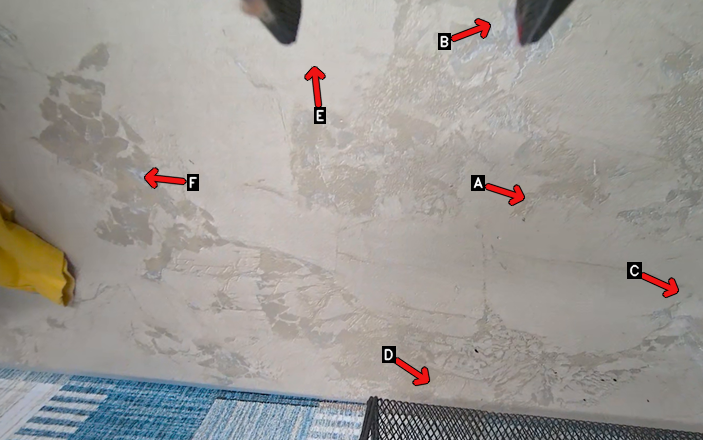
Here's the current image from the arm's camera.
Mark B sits 232 mm from the camera.
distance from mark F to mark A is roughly 329 mm
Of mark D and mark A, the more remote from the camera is mark D.
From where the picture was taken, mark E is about 275 mm away.
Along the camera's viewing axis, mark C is 268 mm out.
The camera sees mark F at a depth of 353 mm.
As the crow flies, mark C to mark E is 347 mm.
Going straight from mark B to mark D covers 322 mm.
